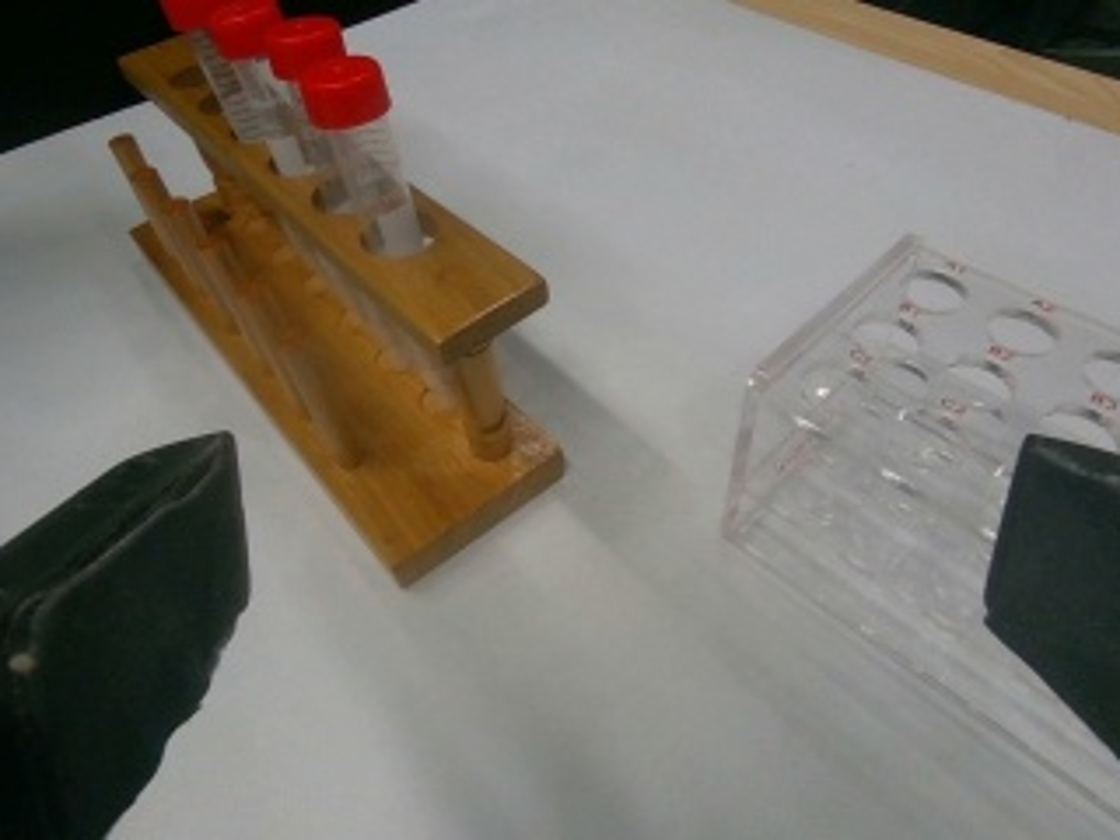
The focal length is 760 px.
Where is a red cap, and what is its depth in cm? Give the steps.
Location: (344, 96)
Edges: (306, 104), (383, 82)
Size in pixels = √((383 − 306)² + (104 − 82)²) = 80 px
Real size ≈ 1.9 cm
Depth = focal length × real size ÷ size in pixels = 760 × 1.9 ÷ 80 = 18.1 cm
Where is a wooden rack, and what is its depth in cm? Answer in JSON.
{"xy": [351, 330], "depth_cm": 29.9}
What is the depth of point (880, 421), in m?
0.18
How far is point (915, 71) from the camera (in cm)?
42.4
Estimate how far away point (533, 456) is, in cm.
25.1
